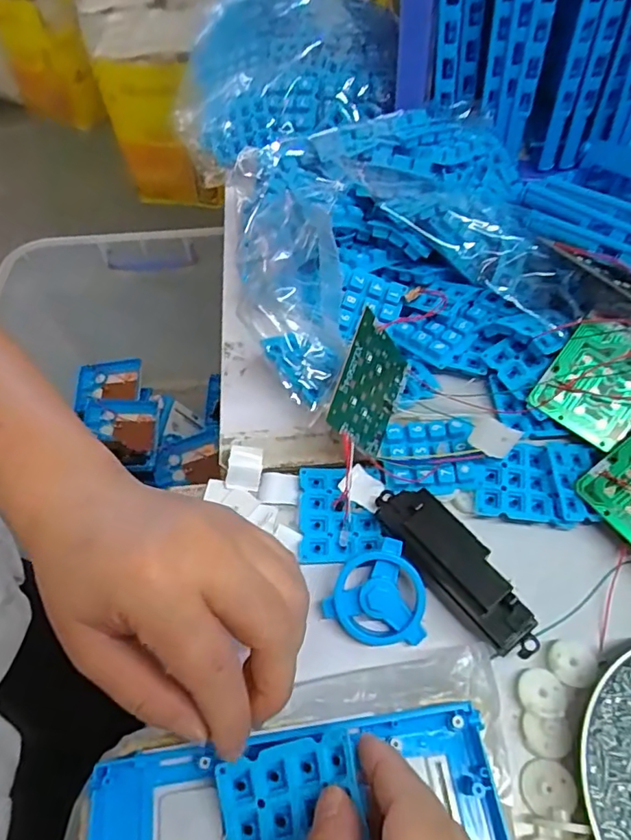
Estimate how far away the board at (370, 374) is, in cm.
32.3
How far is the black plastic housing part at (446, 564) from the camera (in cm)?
29.1
